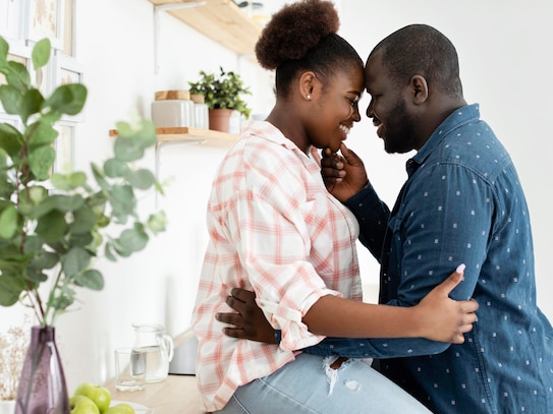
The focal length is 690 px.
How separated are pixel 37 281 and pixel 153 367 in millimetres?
960

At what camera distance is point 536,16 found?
11.5ft

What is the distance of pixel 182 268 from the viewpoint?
2352 millimetres

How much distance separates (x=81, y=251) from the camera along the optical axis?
34.8 inches

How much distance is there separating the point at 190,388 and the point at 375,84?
2.94ft

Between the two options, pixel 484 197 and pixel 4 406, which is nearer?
pixel 4 406

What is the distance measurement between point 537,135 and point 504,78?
339 mm

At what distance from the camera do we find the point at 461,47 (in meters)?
3.59

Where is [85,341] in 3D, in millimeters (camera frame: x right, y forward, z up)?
(-463, 1663, -325)

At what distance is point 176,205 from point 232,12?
0.66m

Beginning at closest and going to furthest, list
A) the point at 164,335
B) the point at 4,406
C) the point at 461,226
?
the point at 4,406, the point at 461,226, the point at 164,335

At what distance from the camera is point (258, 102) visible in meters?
3.32

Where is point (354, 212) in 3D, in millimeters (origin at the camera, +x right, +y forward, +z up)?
(198, 1738, -13)

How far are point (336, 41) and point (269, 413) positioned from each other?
811 mm

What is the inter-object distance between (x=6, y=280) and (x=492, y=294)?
0.92m

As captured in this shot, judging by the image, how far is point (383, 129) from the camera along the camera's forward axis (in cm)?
157

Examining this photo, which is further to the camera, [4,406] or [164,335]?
[164,335]

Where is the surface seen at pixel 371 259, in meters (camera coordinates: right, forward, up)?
(0.51, 3.72, -0.29)

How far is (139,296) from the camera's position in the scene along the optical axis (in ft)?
6.48

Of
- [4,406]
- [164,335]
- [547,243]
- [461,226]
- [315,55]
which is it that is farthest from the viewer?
[547,243]

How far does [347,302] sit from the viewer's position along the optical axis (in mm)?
1285

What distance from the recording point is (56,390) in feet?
3.03

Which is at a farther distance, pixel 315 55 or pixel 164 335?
pixel 164 335
